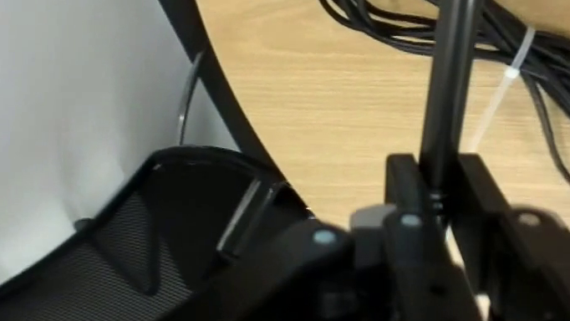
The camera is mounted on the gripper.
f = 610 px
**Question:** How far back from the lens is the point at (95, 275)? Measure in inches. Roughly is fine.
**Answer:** 46in

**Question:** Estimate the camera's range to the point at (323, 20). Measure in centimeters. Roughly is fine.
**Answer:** 48cm

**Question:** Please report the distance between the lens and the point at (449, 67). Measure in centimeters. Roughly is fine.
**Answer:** 15cm

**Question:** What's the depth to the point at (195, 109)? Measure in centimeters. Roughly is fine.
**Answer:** 179cm

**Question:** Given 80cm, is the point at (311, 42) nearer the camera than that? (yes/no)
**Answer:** Yes

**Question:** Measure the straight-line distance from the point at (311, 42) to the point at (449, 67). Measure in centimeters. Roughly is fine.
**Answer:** 36cm

